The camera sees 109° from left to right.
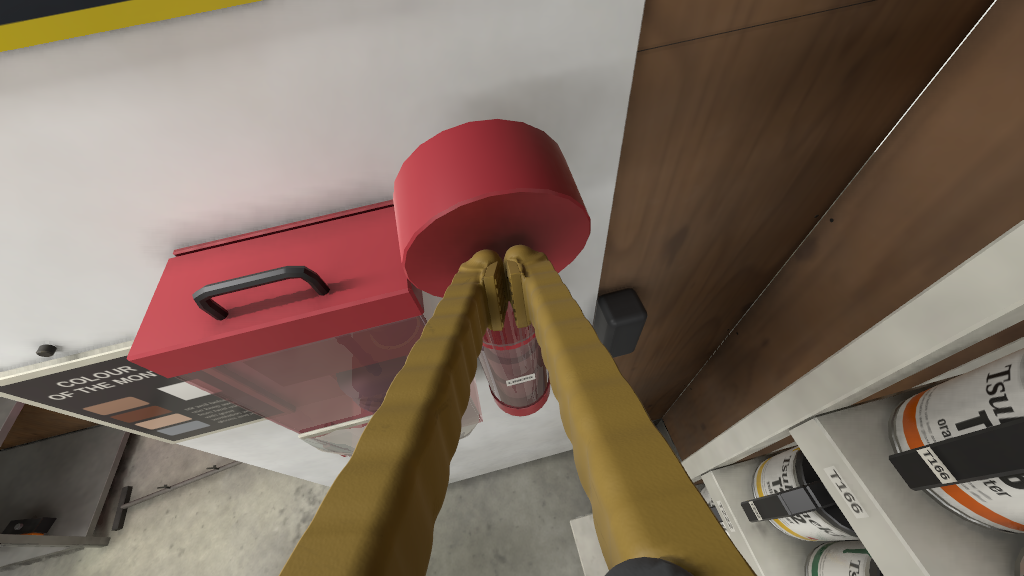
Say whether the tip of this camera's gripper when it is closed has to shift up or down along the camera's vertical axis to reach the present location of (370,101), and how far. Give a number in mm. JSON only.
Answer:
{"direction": "up", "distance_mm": 173}

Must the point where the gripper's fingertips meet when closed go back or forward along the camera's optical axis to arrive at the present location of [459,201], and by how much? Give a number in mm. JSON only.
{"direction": "back", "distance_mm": 34}

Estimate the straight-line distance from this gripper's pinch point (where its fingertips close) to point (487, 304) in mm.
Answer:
37

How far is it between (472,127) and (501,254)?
8.2cm

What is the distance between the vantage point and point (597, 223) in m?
0.56

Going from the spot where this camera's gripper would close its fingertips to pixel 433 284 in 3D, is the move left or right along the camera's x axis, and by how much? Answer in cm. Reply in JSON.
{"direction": "left", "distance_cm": 5.3}

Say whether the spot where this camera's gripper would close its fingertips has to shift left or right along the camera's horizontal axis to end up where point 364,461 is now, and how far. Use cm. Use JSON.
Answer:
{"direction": "left", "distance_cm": 3.1}

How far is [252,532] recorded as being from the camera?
70.13 inches

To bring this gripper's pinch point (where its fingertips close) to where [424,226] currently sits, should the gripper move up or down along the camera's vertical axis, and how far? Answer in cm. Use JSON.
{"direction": "up", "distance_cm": 3.0}

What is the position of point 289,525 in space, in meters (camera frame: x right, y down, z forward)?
(-1.073, 1.146, 1.783)

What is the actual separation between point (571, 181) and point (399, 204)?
0.11 meters

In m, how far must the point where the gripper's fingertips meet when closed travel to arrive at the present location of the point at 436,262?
0.05

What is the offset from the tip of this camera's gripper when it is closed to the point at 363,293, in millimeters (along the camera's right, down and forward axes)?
(-142, 10, 128)

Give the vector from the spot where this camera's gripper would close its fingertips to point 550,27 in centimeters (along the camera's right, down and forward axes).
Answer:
(3.9, -23.3, 10.4)

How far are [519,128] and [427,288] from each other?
0.415 ft

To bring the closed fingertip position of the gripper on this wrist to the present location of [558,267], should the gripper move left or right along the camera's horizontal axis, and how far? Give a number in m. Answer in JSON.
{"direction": "right", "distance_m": 0.040}

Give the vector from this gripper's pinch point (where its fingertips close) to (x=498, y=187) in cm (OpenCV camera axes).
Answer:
(-0.4, -5.0, -3.3)

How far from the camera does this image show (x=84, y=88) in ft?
0.97

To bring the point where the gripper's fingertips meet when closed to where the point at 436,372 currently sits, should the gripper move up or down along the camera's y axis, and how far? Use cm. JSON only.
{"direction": "down", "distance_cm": 3.2}

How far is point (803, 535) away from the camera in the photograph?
47.9cm
